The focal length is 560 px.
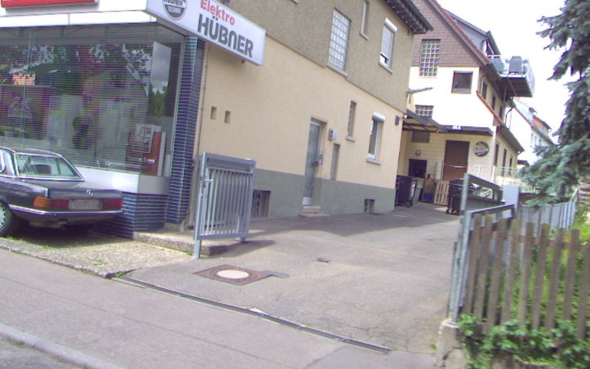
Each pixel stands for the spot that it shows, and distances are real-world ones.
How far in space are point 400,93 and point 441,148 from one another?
1113cm

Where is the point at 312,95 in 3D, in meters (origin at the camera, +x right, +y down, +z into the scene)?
(0.45, -2.16, 14.23)

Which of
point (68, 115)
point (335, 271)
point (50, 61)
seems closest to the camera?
point (335, 271)

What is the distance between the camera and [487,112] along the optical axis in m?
29.5

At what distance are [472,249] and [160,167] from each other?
21.3 ft

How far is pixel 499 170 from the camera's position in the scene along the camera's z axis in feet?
109

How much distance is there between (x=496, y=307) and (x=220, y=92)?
24.0 feet

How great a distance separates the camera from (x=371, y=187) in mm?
18553

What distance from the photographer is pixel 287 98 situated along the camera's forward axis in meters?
13.1

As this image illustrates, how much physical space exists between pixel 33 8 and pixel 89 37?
1.43m

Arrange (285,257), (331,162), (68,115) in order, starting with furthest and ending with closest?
1. (331,162)
2. (68,115)
3. (285,257)

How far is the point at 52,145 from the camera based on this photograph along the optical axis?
10.9 meters

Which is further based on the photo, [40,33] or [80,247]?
[40,33]

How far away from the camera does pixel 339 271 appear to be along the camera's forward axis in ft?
27.3

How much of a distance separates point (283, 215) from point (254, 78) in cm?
329

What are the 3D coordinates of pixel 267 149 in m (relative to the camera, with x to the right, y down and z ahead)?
(-0.61, -0.74, 12.52)

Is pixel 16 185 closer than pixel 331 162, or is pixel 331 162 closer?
pixel 16 185

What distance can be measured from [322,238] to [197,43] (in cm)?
432

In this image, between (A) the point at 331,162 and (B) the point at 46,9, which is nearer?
(B) the point at 46,9

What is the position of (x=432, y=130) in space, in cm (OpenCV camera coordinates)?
(695, -263, 2832)

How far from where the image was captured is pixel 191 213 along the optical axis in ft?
33.7

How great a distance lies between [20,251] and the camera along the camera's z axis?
757 centimetres

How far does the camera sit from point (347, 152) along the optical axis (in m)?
16.6
